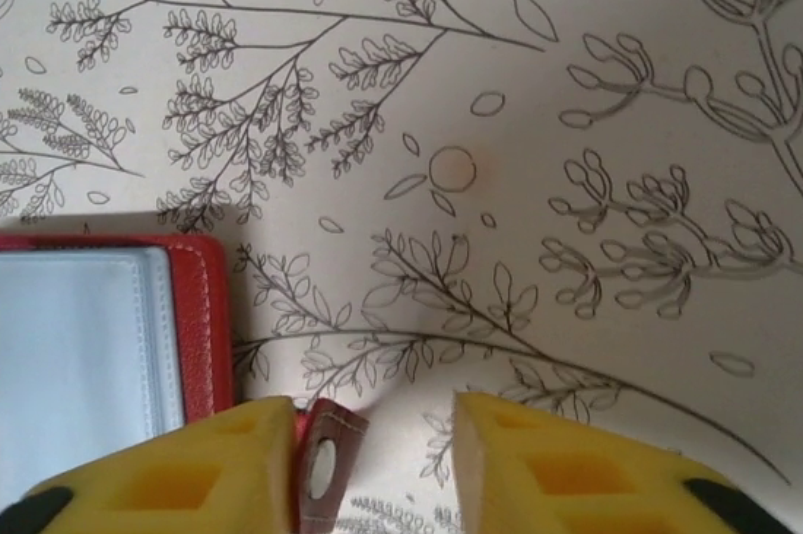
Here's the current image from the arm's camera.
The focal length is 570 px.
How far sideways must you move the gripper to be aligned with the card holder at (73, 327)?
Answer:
0.070 metres left
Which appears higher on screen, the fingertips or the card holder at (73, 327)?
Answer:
the card holder at (73, 327)
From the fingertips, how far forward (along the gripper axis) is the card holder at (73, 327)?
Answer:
0.039 metres
